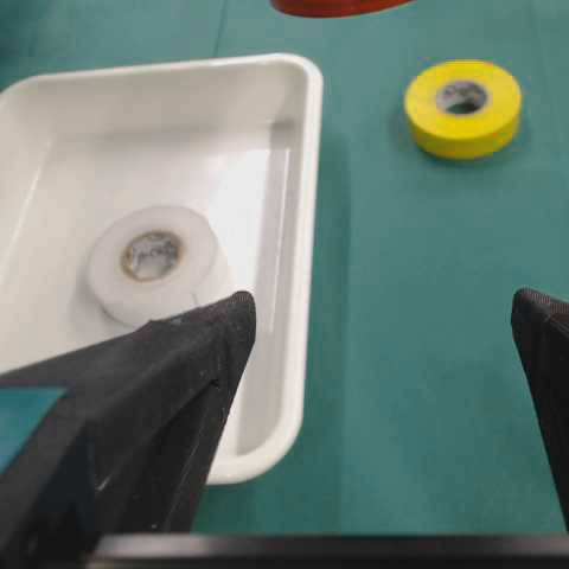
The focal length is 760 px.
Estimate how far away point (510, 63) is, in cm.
54.2
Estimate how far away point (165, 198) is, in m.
0.497
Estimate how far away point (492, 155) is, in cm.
49.1
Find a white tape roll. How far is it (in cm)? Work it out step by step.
Location: (159, 266)
Edge pixels: (91, 285), (217, 241)
Span in pixels = sqrt((217 - 91)^2 + (285 - 241)^2) = 133 px
Real span: about 7.7 cm
Distance from the camera = focal length * real span / span in pixels = 760 * 7.7 / 133 = 44.0 cm
